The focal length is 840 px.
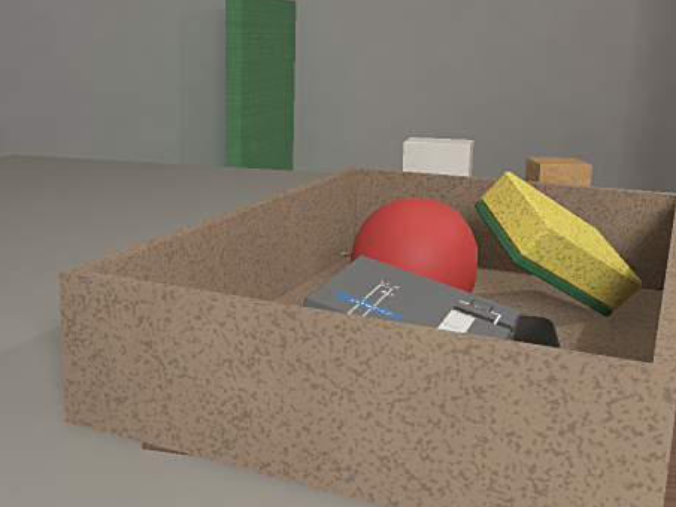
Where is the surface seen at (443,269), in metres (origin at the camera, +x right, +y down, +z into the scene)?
(0.061, 0.009, 0.497)

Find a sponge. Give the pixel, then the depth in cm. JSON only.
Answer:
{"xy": [557, 245], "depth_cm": 52.8}

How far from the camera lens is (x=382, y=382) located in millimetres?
332

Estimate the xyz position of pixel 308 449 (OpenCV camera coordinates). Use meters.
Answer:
(-0.013, 0.081, 0.352)

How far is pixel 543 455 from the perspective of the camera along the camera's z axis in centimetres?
31.5

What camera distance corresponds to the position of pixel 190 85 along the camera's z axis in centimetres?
274.9

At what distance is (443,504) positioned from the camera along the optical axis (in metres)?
0.33

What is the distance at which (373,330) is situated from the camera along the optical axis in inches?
12.95

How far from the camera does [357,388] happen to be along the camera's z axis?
1.106 feet

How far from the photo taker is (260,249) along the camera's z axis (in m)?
0.56

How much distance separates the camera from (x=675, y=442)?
16.28 inches
